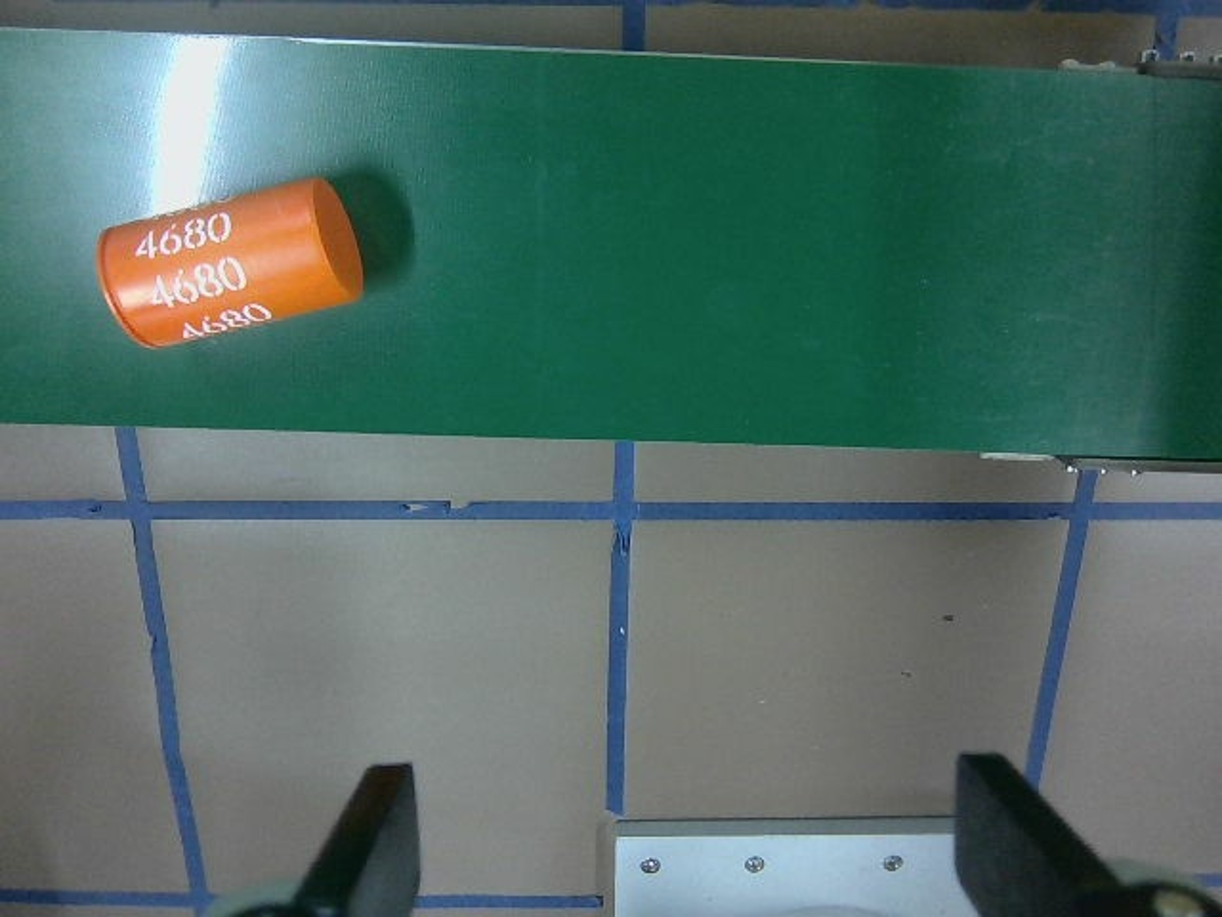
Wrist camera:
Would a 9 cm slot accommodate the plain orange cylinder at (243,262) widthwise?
yes

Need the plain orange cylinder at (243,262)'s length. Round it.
9 cm

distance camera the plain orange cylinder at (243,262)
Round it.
31 cm

